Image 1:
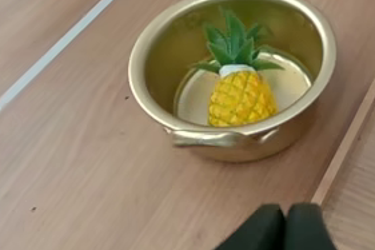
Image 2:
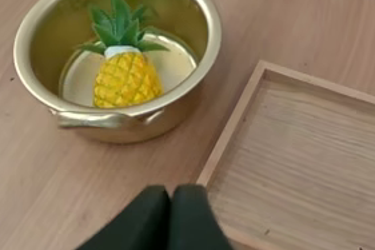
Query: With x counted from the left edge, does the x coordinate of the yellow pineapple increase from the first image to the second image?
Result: no
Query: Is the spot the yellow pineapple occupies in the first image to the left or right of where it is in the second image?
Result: right
